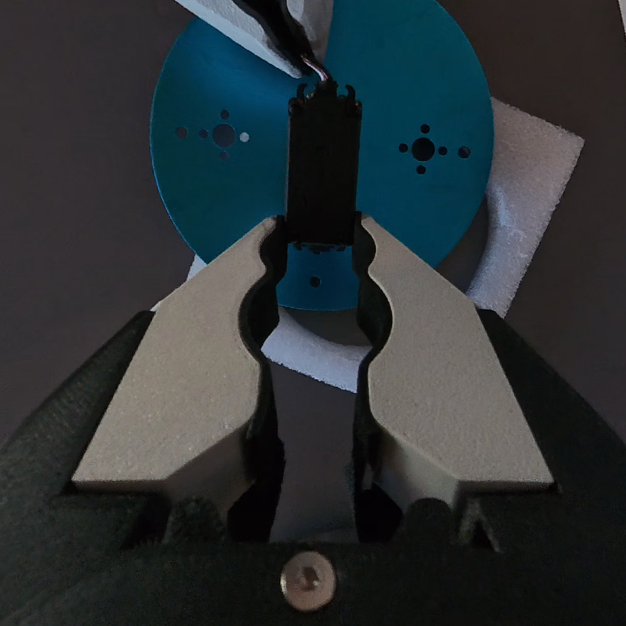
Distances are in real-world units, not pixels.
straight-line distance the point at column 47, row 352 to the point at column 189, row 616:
16.9 cm.
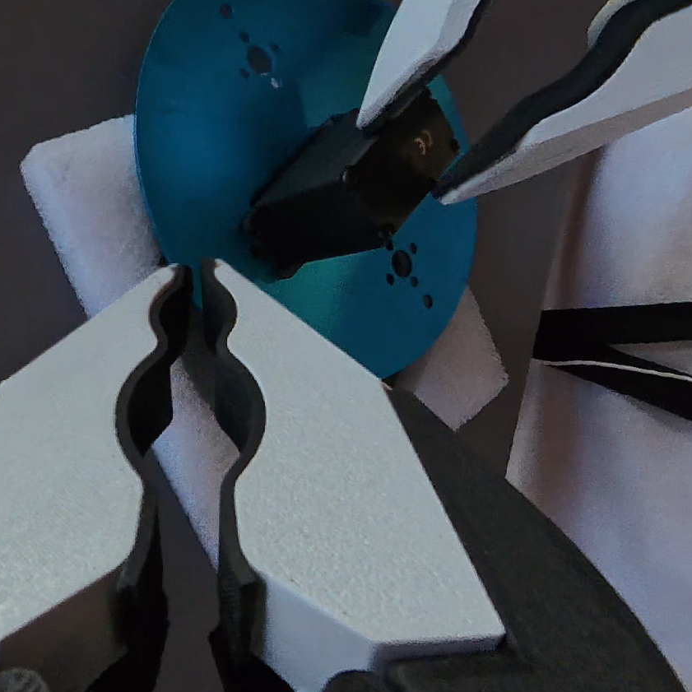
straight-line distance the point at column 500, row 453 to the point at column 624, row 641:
17.5 cm.
